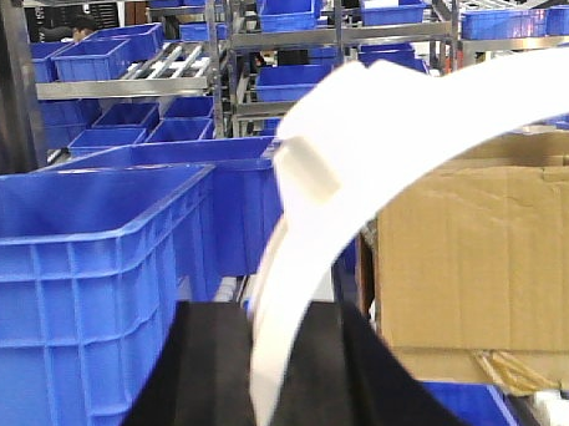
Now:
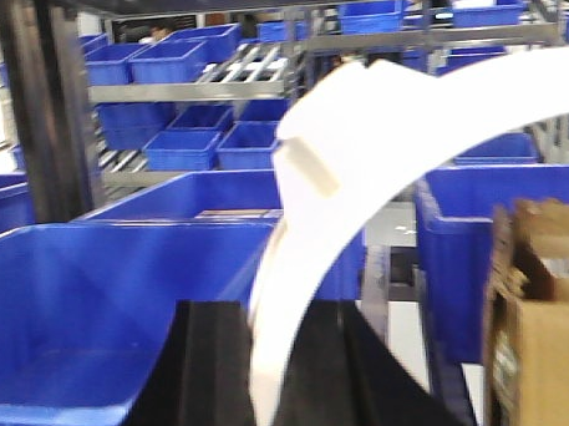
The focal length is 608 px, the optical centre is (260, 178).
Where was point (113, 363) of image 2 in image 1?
hidden
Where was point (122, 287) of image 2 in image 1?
[77, 225]
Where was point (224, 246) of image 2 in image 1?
[163, 183]
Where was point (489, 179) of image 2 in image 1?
hidden
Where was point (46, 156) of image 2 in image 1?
out of view
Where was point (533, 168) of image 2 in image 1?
hidden
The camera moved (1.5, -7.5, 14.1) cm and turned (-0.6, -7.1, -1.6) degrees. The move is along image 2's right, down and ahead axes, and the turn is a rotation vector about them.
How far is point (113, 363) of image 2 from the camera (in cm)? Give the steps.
In image 1: hidden, so can't triangulate
Depth by eye: about 66.9 cm
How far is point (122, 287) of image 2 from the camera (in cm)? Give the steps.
In image 1: (77, 225)
Lens distortion: small
Without the rotation = (77, 225) rotated by (0.6, 7.1, 1.6) degrees = (156, 213)
Shift in y = 213 - 287 = -74 px
Pixels from centre = 213 - 178 = 35 px
Depth = (focal length * move down - pixels from centre * move ahead) / shift = (608 * (-7.5) - 35 * 14.1) / (-74) = (-4560 - 493.5) / (-74) = -5053.5 / (-74) = 68.3 cm
